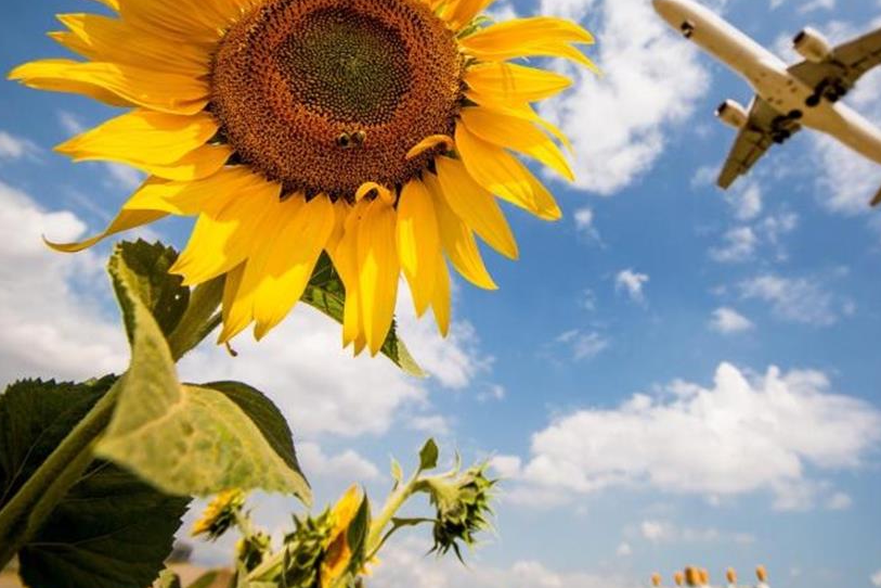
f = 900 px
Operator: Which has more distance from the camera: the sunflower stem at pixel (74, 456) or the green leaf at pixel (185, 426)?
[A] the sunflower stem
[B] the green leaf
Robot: [A] the sunflower stem
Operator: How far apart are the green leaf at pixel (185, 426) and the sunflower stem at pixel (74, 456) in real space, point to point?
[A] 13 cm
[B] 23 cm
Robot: [A] 13 cm
